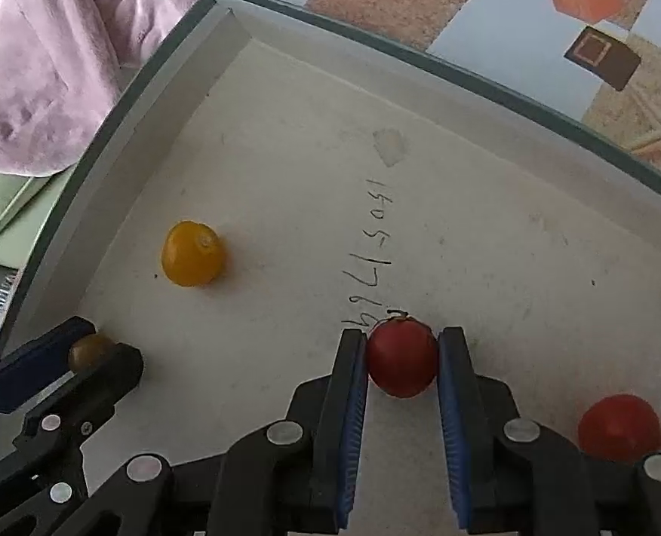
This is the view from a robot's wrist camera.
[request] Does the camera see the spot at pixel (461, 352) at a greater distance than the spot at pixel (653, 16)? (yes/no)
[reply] No.
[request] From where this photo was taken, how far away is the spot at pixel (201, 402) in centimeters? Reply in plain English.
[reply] The spot at pixel (201, 402) sits about 15.6 cm away.
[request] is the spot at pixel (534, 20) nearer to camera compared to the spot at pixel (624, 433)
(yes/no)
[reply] No.
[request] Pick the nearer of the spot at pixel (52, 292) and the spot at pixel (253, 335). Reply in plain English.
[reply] The spot at pixel (253, 335) is nearer.
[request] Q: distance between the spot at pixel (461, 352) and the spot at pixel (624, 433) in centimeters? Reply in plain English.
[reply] ~4.7 cm
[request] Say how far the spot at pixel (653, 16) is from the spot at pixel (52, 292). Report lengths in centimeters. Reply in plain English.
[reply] Around 27.3 cm.
